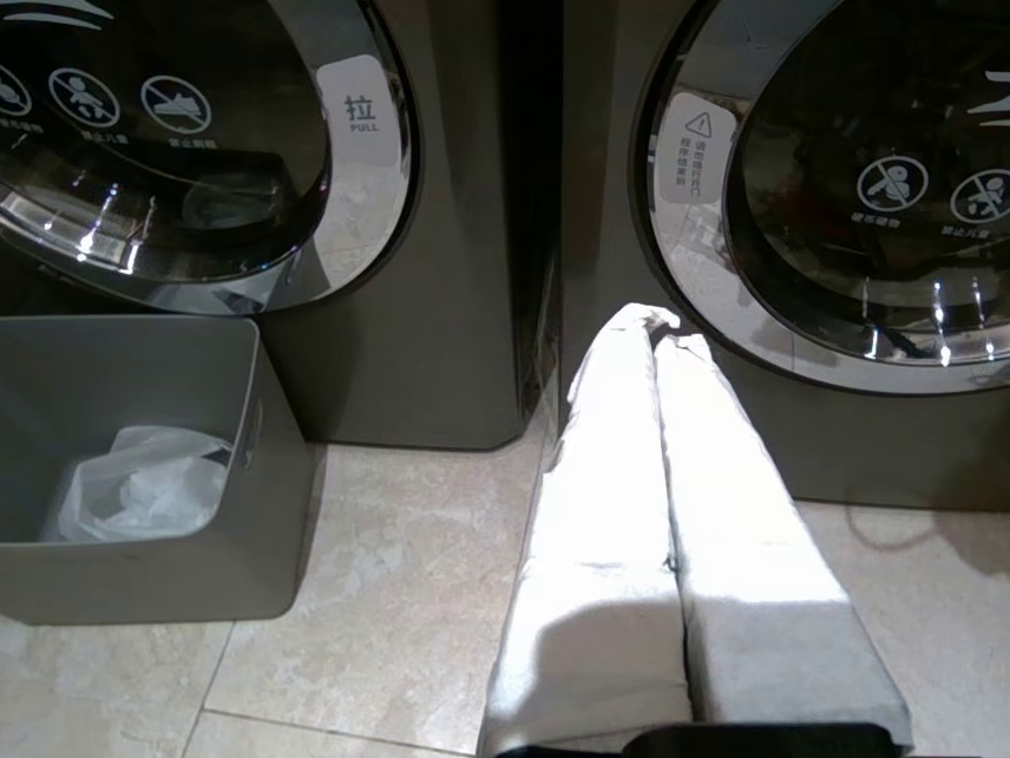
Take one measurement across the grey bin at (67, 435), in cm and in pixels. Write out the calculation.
Real size ≈ 36.2 cm
Edges: (65, 318), (72, 624)
Size in pixels = √((72 − 65)² + (624 − 318)²) = 306 px
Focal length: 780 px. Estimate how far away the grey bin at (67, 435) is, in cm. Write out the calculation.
Distance = focal length × real size ÷ size in pixels = 780 × 36.2 ÷ 306 = 92.3 cm
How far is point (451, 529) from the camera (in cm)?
105.1
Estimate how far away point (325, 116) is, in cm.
62.2
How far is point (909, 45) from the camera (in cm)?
52.2
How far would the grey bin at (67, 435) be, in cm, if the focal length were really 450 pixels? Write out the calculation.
Distance = focal length × real size ÷ size in pixels = 450 × 36.2 ÷ 306 = 53.2 cm
